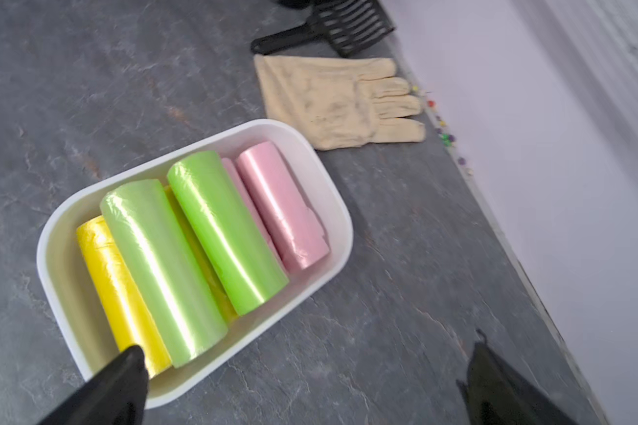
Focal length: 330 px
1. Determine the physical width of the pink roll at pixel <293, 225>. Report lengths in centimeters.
4.6 centimeters
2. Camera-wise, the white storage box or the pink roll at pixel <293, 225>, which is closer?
the white storage box
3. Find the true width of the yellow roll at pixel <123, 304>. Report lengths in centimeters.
3.0 centimeters
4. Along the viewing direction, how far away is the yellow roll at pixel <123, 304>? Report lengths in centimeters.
25.1 centimeters
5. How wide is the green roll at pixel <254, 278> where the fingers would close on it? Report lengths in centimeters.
4.6 centimeters
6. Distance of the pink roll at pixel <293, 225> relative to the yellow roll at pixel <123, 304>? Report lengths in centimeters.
15.8 centimeters
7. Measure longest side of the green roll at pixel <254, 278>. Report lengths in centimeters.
12.7 centimeters
